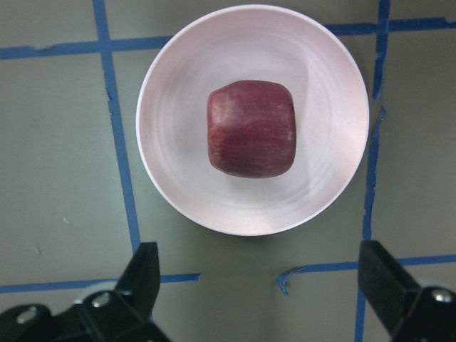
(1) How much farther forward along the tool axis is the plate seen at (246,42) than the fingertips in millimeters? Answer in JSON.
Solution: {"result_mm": 143}
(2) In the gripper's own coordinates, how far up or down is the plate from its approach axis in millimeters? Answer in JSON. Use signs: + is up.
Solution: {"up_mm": 117}
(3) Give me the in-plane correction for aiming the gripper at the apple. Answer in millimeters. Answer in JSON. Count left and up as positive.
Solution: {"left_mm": 1, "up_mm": 61}
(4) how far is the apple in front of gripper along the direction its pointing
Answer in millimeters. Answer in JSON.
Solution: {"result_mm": 83}
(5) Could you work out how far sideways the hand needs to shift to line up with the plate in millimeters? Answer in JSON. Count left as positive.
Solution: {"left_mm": 4}
